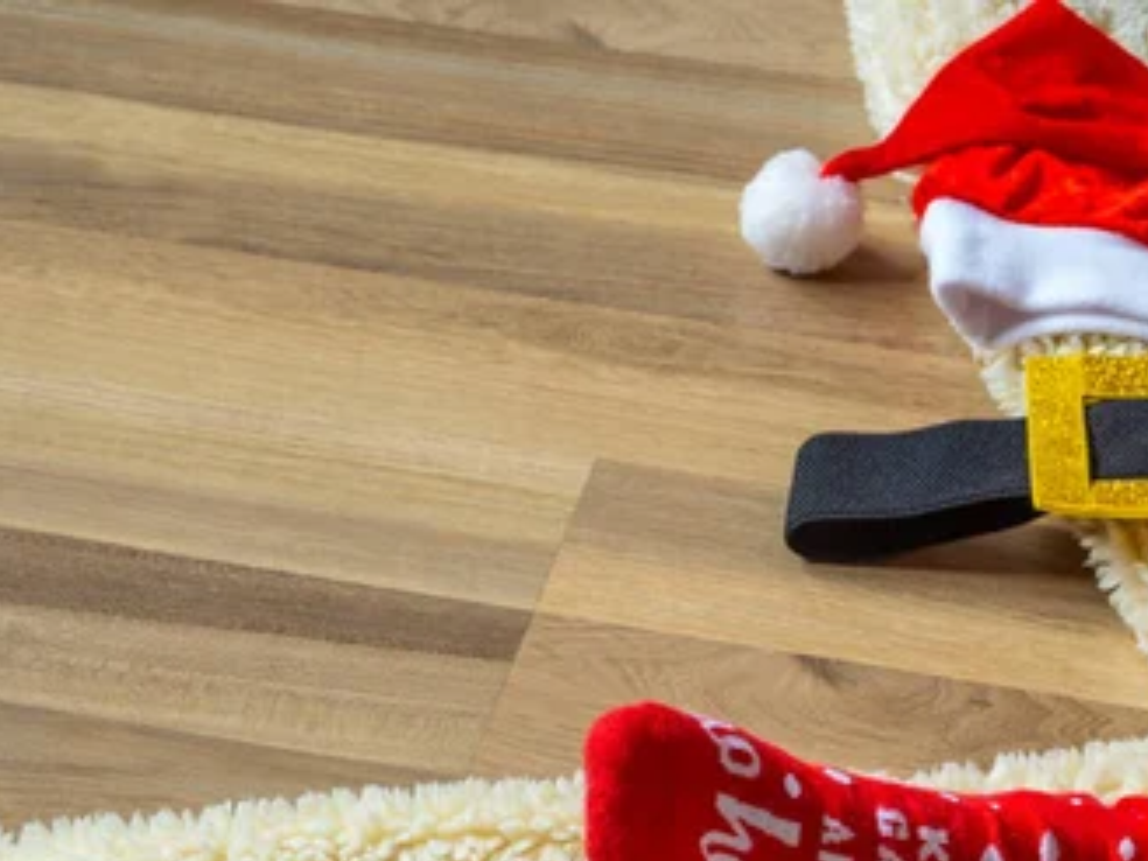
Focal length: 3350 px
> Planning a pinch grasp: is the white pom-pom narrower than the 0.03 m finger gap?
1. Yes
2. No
2
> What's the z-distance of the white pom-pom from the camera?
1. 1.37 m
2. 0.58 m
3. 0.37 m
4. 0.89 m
1
